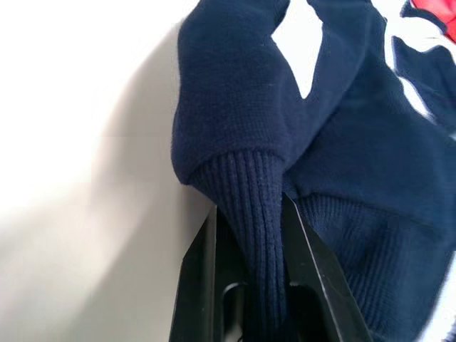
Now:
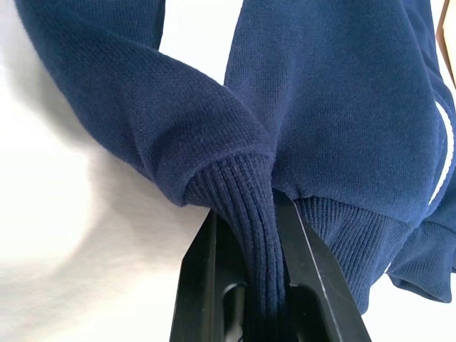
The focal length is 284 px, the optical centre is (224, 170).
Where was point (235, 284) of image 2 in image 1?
on the gripper
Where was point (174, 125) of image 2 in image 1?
moved
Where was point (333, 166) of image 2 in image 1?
moved
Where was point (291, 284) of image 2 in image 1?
on the gripper
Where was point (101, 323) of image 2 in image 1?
out of view
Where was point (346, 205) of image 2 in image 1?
moved
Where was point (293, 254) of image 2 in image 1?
on the gripper
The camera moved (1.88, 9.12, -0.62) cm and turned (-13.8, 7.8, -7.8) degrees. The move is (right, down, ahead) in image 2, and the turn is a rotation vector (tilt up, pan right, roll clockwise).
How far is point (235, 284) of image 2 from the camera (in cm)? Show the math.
Match in image 1: it moves with the camera, so can't triangulate
Depth ≈ 5.6 cm
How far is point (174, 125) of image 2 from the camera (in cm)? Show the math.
Match in image 1: it moved, so can't triangulate
Depth ≈ 6.7 cm
